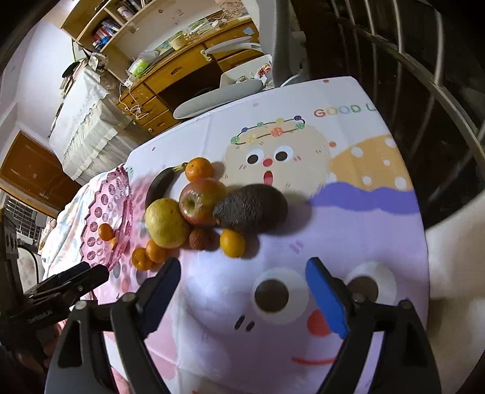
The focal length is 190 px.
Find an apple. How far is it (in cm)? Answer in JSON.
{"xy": [199, 197], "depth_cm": 22.0}
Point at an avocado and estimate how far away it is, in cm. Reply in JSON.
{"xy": [255, 208], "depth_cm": 18.5}
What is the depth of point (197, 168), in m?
0.276
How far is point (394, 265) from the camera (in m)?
0.144
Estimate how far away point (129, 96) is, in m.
0.972
